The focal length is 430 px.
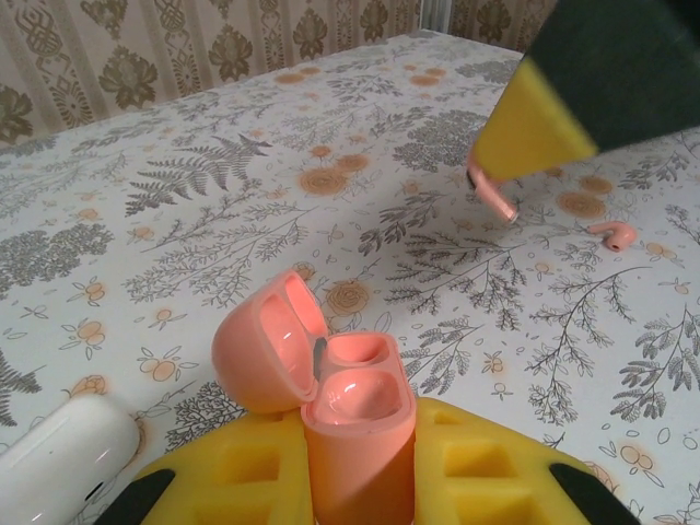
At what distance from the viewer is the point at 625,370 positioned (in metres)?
0.23

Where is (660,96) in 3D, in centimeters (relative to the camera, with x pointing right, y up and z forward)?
(8.0, 4.4, 11.1)

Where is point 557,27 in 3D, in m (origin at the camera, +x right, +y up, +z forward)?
(0.056, 0.065, 0.116)

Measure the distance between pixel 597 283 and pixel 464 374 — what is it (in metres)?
0.13

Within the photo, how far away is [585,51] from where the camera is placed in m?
0.12

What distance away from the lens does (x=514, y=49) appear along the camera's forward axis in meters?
0.74

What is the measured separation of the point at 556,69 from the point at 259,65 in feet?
1.92

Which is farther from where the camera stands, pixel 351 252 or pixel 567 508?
pixel 351 252

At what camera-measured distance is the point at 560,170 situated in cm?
39.8

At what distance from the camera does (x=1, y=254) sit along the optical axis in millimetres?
306

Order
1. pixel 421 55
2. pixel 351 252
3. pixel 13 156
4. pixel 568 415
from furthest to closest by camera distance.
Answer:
pixel 421 55 > pixel 13 156 > pixel 351 252 > pixel 568 415

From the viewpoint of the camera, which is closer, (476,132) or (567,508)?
(567,508)

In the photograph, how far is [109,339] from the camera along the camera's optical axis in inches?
9.81

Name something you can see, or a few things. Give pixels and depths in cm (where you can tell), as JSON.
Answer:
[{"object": "salmon-pink plastic charging case", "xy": [352, 420]}, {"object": "floral-patterned table", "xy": [220, 219], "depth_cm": 33.8}]

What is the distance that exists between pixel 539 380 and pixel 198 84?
1.815 ft

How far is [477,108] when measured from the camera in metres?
0.50

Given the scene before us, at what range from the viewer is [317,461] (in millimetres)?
72
